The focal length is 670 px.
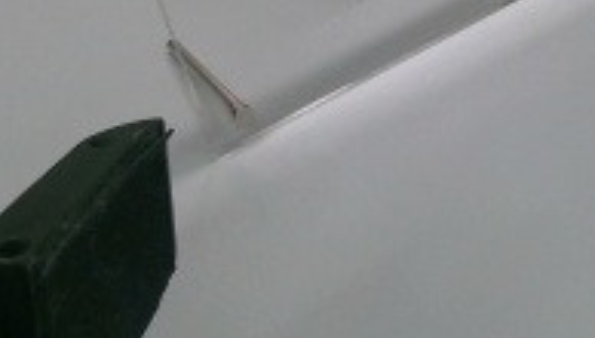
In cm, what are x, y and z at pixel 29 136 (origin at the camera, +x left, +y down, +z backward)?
(10.8, -1.4, -28.0)

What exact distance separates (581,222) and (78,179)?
19.3cm

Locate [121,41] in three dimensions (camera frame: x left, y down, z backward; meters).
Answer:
(0.081, -0.059, -0.312)

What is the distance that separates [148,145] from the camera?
91mm

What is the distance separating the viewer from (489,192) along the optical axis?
0.788 feet

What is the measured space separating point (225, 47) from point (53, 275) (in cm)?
24.3

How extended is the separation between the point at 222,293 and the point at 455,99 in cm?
12.2

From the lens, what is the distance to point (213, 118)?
277 mm

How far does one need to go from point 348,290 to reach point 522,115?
0.104 metres

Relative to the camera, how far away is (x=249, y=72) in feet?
0.959

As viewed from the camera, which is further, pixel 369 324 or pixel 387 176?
pixel 387 176

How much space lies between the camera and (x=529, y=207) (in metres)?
0.235

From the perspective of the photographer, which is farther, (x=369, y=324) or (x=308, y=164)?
(x=308, y=164)

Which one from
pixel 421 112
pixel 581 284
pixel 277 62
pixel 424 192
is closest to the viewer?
pixel 581 284

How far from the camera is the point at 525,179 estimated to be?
0.795 feet

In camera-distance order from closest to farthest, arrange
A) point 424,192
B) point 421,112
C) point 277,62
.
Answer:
point 424,192 → point 421,112 → point 277,62

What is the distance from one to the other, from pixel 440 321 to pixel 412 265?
0.85 inches

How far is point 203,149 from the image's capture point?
26.7cm

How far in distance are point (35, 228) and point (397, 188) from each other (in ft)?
0.608

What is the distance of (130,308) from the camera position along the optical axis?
8.5 centimetres

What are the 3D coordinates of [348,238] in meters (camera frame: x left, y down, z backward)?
(-0.018, 0.024, -0.235)

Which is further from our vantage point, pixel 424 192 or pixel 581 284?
pixel 424 192

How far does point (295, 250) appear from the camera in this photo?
23.4 cm
